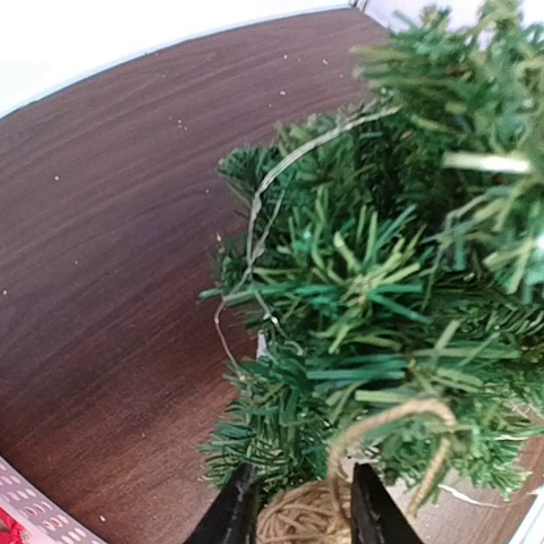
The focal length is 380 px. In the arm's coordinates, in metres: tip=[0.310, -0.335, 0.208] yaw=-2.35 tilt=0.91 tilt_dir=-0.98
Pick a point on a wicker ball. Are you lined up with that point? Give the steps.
Wicker ball: at (297, 526)
Going straight down, the gripper lands at: (239, 466)
Gap right in the picture ≈ 0.002 m
Gap up in the picture ≈ -0.016 m
Picture right, in the arm's axes = (cos(yaw), sin(yaw)) = (cos(-2.35), sin(-2.35)) = (-0.703, -0.711)
Picture up, in the arm's axes = (-sin(yaw), cos(yaw)) = (0.711, -0.703)
Move = gap right × picture right + gap up × picture up = 0.002 × (-0.703, -0.711) + (-0.016) × (0.711, -0.703) = (-0.013, 0.010) m
Goal = tip + move = (0.310, -0.335) + (-0.013, 0.010) = (0.297, -0.325) m
Distance to move = √((-0.013)² + 0.010²) = 0.016 m
Lined up (within 0.02 m)? 0.016 < 0.02, so yes
